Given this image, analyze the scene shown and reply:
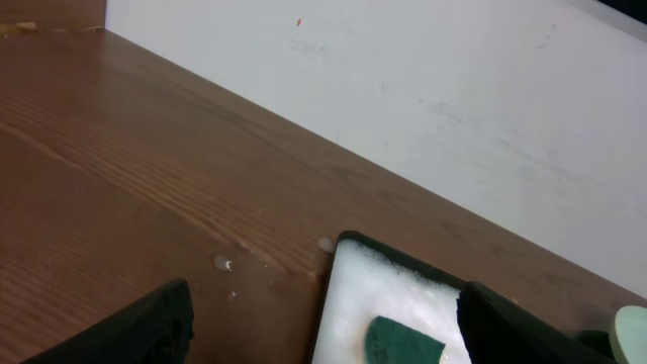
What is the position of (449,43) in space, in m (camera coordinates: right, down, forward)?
(0.189, -0.214, 0.504)

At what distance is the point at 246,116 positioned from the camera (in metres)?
0.57

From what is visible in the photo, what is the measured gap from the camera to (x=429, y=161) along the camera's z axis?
59.5 centimetres

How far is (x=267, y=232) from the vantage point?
355 millimetres

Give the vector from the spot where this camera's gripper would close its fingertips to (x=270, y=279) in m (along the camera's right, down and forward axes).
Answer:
(-0.051, 0.057, 0.211)

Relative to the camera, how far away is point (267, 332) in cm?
26.1

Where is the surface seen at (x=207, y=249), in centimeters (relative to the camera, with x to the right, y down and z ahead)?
(-11.0, 6.2, 30.4)

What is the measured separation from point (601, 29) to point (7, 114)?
0.75 meters

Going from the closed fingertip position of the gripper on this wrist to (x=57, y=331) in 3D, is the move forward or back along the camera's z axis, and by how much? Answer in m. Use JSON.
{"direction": "forward", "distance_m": 0.109}

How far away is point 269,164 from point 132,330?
1.343 feet

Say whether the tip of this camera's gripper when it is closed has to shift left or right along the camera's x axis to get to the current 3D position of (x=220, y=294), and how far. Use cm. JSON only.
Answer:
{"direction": "left", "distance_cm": 8.7}

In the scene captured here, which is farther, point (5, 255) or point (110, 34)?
point (110, 34)

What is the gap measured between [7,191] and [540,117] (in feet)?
2.21

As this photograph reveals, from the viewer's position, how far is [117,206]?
301 mm

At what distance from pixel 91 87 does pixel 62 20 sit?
0.20 meters

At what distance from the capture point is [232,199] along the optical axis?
0.38m

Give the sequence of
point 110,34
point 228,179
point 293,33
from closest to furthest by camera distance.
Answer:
point 228,179, point 293,33, point 110,34

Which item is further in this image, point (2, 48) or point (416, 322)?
point (2, 48)

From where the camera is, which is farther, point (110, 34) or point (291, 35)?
point (110, 34)

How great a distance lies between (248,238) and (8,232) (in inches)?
7.24

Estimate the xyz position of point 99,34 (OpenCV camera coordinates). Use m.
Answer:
(-0.412, -0.268, 0.589)

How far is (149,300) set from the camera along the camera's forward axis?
7.6cm

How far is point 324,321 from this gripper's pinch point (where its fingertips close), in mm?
181

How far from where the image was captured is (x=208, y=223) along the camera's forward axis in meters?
0.33

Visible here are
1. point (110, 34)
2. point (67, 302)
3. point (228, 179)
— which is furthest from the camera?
point (110, 34)

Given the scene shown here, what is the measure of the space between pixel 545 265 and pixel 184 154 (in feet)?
2.02

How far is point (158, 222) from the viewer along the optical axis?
30.5 centimetres
